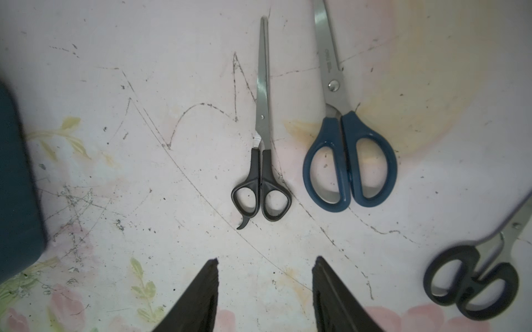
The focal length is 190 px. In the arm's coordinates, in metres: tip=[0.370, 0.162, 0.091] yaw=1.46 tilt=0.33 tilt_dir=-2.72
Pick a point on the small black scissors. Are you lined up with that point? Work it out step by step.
Small black scissors: pixel (483, 269)
Where the gripper would land: (278, 208)
Offset right in the picture ≈ 0.161 m
Offset up in the picture ≈ -0.033 m
Picture right, in the arm's axes = (cos(yaw), sin(yaw)) = (cos(1.46), sin(1.46)) = (0.111, 0.994)
Picture up, in the arm's axes = (-sin(yaw), cos(yaw)) = (-0.994, 0.111)
Move = offset right * picture right + offset up * picture up = 0.161 * (0.111, 0.994) + (-0.033) * (-0.994, 0.111) = (0.051, 0.156) m
Goal = tip + move = (0.370, 0.162) + (0.051, 0.156) = (0.421, 0.318) m
Distance to move = sqrt(0.051^2 + 0.156^2) = 0.164 m
Lined up (within 0.02 m)? 0.164 >= 0.02, so no
